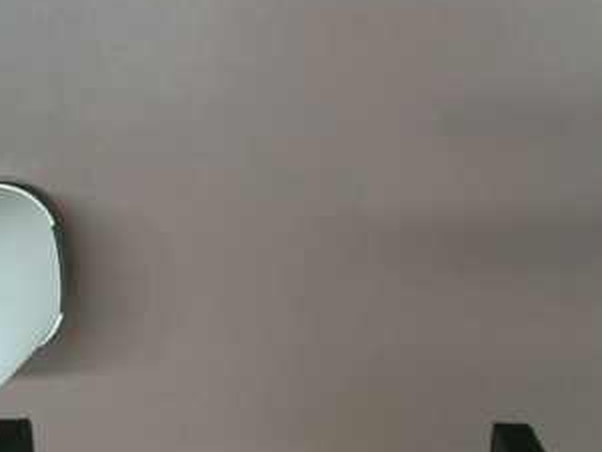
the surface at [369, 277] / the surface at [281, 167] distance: 0.109m
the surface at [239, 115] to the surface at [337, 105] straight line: 0.073m
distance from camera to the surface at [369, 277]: 0.599m
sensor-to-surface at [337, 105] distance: 0.571m
